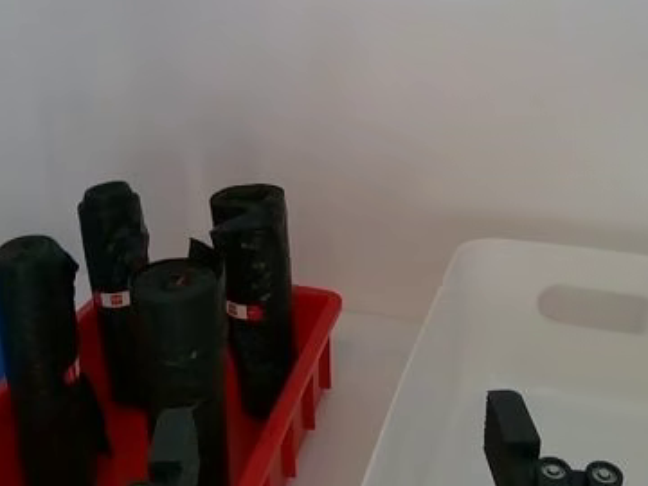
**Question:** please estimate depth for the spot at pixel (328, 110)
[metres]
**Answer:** ~0.566 metres

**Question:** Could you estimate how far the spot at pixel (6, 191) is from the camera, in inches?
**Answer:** ~27.3 inches

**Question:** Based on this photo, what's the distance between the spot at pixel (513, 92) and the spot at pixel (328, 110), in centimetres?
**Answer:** ~14.5 centimetres

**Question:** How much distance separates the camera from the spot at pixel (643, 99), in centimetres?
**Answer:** ~49.6 centimetres

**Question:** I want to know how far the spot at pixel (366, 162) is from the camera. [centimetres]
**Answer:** ~57.6 centimetres

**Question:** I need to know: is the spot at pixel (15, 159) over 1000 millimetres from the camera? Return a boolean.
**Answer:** false

